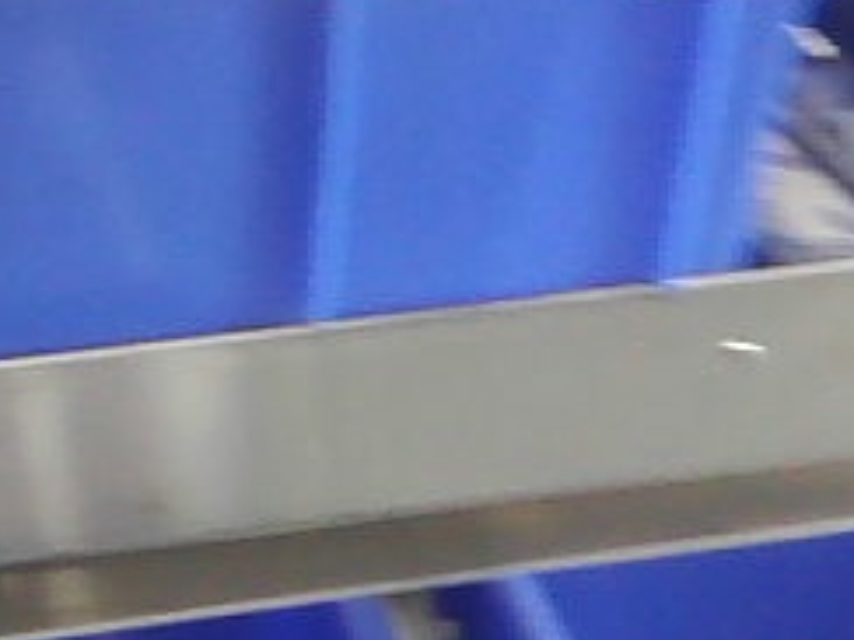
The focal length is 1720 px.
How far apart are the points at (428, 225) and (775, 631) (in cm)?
73.4
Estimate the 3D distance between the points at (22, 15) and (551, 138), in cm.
14.3
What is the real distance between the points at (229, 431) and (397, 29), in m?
0.121
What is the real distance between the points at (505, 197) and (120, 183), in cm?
10.3
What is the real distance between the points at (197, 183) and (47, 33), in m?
0.057
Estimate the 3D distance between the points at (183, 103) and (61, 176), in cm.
3.5
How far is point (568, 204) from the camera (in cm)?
46.0
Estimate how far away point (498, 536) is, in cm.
54.2
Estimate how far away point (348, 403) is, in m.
0.479
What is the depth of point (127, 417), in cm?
46.5
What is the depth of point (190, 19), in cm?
40.8
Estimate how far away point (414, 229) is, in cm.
45.5
